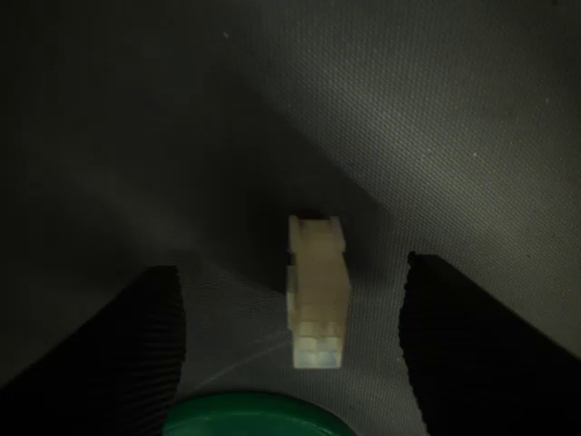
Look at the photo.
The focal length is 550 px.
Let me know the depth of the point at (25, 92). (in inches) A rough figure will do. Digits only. 5
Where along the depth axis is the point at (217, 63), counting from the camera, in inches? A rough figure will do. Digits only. 5
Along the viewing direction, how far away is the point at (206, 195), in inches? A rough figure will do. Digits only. 5
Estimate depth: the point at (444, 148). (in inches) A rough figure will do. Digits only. 5
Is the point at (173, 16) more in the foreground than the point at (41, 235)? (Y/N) Y
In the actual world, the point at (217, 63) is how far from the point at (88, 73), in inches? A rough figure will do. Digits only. 1
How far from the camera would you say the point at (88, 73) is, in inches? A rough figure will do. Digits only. 5
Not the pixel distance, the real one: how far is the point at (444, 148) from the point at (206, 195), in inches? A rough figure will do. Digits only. 2
